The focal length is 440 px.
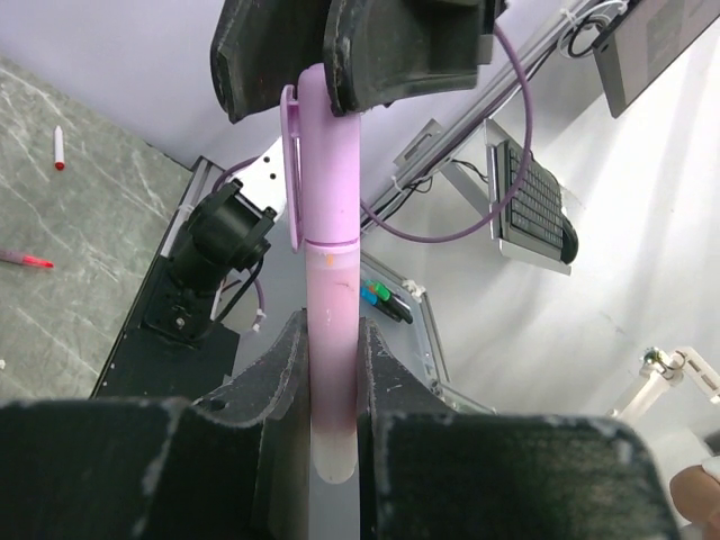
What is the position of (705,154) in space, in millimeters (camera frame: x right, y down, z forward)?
(761, -259, 954)

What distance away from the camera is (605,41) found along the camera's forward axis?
53.4cm

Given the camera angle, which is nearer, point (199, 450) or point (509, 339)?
point (199, 450)

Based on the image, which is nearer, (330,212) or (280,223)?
(330,212)

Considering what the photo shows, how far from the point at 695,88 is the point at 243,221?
0.929 m

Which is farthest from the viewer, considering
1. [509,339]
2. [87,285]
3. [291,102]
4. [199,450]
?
[509,339]

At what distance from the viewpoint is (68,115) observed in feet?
1.960

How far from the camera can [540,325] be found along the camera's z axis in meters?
1.231

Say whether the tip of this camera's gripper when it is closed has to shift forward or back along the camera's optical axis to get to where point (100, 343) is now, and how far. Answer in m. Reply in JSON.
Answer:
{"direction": "forward", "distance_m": 0.276}

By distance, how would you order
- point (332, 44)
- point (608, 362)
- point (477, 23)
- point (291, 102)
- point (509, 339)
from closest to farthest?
1. point (332, 44)
2. point (291, 102)
3. point (477, 23)
4. point (509, 339)
5. point (608, 362)

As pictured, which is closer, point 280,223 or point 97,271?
point 97,271

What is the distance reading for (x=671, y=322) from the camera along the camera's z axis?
4.199 feet

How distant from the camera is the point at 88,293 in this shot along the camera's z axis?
45.0cm

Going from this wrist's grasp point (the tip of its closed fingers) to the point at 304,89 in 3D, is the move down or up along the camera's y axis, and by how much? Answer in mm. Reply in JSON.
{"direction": "up", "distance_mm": 56}

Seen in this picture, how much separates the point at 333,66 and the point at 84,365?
42.8 cm

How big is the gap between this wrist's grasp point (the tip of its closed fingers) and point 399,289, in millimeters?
817

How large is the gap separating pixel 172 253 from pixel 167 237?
4.0 cm

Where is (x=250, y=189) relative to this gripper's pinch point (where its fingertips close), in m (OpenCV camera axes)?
(-0.109, -0.106, 0.319)

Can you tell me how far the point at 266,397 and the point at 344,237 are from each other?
4.3 cm

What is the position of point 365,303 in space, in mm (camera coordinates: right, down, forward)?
(12, 56, 819)

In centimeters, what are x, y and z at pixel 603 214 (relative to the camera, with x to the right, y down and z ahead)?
(57.2, -13.7, 102.1)

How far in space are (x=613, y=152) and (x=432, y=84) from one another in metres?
0.971

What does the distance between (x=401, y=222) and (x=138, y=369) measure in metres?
0.664

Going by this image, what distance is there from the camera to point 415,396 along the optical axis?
0.266ft

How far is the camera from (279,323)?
61.9cm

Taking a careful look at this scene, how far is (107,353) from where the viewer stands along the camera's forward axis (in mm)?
423

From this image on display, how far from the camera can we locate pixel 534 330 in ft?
4.072
